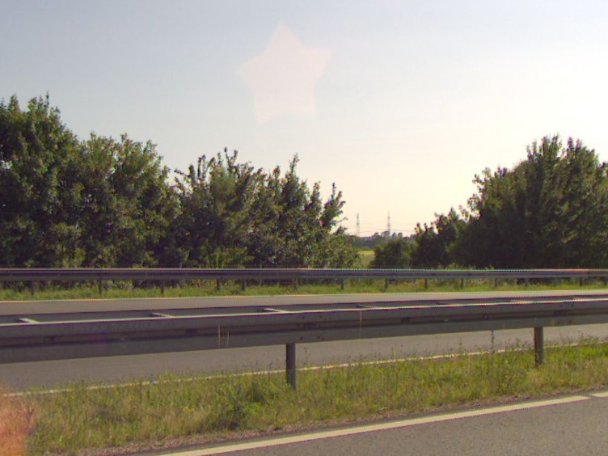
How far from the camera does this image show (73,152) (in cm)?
2496

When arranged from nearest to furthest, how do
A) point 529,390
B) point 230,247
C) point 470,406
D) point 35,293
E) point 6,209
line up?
point 470,406
point 529,390
point 35,293
point 6,209
point 230,247

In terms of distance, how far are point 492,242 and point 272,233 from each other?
1489 centimetres

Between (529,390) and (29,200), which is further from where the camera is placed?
(29,200)

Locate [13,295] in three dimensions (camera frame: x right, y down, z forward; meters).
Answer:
(-7.25, 1.61, 18.99)

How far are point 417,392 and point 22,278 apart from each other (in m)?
18.8

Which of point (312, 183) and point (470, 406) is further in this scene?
point (312, 183)

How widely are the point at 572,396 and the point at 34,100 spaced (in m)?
21.2

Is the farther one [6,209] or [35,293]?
[6,209]

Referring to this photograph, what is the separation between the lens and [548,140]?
4203 centimetres

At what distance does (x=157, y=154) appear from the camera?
92.6 ft

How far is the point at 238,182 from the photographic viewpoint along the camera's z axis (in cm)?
2937

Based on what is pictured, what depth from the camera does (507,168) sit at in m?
42.1

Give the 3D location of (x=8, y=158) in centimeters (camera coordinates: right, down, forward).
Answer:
(-887, -201, 2288)

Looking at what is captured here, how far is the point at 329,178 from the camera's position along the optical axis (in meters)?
34.9

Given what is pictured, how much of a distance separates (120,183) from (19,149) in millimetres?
4251

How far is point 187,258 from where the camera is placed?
26.7m

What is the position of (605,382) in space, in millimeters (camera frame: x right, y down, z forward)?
(3039, 1534, 8763)

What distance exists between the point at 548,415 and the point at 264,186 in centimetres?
2352

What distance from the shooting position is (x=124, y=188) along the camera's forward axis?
2664 cm

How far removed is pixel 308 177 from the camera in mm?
34174

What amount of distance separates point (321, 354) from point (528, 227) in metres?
29.6

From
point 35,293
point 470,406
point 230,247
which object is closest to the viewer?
point 470,406
